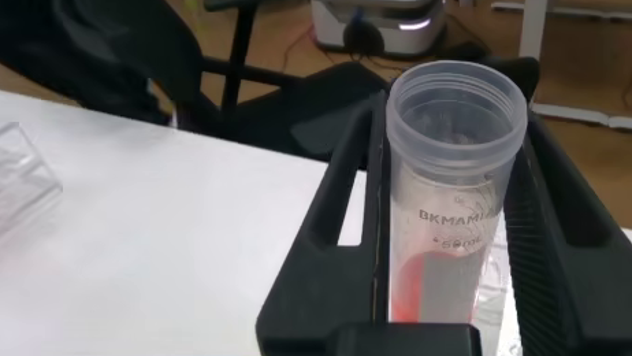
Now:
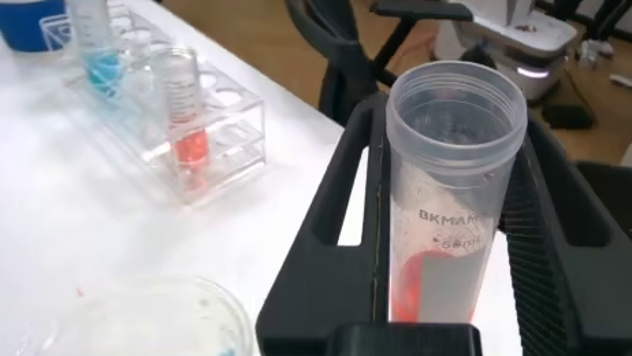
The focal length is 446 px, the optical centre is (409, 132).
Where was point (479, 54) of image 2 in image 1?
[359, 25]
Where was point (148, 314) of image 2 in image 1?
out of view
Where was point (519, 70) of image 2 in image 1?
[401, 27]
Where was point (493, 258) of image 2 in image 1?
hidden
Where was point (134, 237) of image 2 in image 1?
out of view
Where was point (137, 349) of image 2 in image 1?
out of view
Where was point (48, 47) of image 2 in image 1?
out of view
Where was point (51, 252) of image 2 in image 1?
out of view
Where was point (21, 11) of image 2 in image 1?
out of view
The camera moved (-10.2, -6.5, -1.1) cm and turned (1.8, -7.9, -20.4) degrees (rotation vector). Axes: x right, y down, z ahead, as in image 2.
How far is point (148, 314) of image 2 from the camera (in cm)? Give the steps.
In image 1: out of view, so can't triangulate
Estimated depth ~ 28.9 cm
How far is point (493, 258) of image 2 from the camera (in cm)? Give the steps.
In image 1: hidden, so can't triangulate
Estimated depth ~ 37.0 cm
